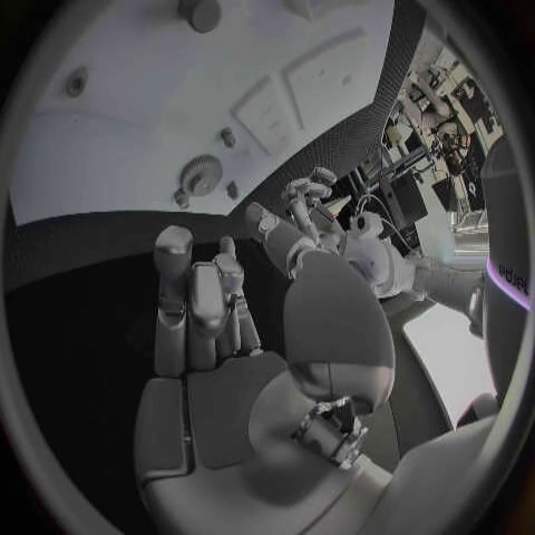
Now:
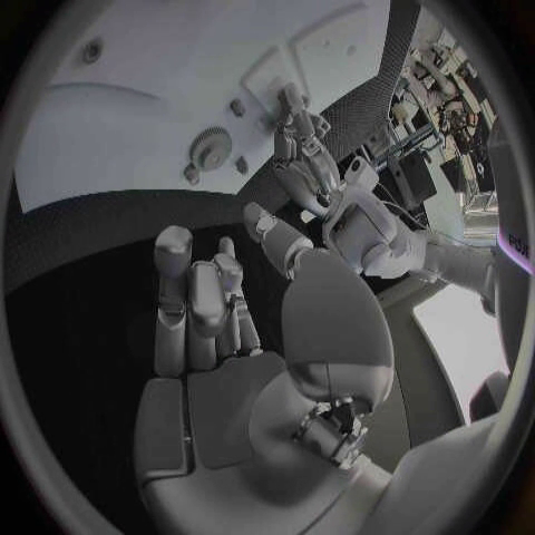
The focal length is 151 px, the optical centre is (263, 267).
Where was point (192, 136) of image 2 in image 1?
[182, 163]
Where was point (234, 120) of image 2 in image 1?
[225, 149]
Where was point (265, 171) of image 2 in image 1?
[256, 195]
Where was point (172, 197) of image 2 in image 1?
[163, 218]
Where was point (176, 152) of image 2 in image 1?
[167, 177]
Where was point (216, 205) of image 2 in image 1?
[207, 226]
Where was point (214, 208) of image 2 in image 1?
[205, 229]
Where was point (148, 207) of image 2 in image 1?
[139, 227]
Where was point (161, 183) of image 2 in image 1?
[151, 205]
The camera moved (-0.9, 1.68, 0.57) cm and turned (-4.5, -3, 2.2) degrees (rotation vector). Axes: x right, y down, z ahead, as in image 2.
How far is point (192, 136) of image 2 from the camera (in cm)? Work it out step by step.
In image 1: (182, 163)
Lens distortion: too large to triangulate
Estimated depth ≈ 14.6 cm
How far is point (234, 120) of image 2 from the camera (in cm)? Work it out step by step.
In image 1: (225, 149)
Lens distortion: too large to triangulate
Estimated depth ≈ 16.2 cm
